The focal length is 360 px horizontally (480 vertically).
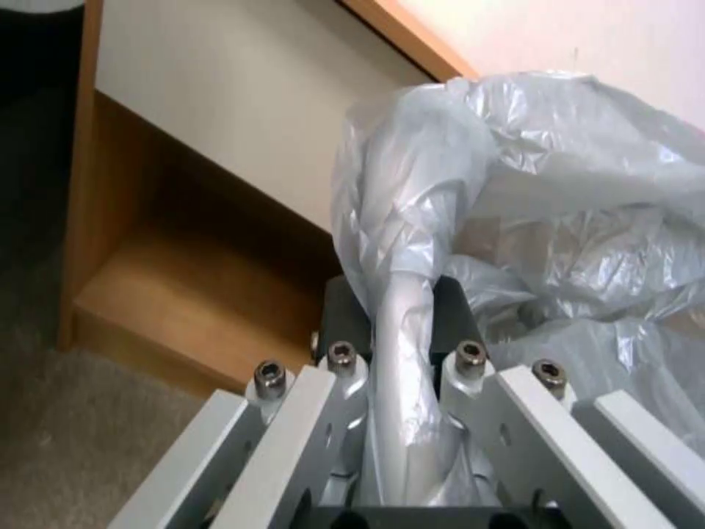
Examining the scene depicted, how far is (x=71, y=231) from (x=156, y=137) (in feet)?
0.511

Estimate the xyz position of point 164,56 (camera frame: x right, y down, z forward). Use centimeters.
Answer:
(-15.8, -12.9, 29.5)

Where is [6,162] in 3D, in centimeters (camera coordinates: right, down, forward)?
(-43.5, -9.5, 44.2)

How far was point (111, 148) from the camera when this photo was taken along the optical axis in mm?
373

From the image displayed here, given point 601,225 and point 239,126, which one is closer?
point 601,225

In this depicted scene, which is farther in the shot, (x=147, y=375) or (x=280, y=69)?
(x=147, y=375)

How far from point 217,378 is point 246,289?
5.20 inches

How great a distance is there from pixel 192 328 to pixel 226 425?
442 millimetres

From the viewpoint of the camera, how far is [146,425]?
438mm

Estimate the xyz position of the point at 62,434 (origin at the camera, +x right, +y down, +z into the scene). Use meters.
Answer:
(-0.323, 0.142, 0.389)

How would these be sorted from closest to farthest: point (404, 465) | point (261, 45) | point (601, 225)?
point (404, 465) < point (601, 225) < point (261, 45)

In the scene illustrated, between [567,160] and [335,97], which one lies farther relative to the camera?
[335,97]

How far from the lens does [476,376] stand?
94 millimetres

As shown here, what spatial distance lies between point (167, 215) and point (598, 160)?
59.0 centimetres

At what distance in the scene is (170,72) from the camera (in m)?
0.300

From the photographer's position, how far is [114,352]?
45.0 centimetres

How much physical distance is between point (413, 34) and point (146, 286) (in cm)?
41.2

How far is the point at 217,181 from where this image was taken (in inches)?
26.14

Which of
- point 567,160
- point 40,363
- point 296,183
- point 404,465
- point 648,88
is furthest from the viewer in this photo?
point 648,88

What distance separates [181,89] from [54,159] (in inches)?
15.47

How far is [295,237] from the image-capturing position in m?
0.705

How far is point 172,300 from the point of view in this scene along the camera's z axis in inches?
19.05

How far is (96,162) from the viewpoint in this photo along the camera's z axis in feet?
1.160
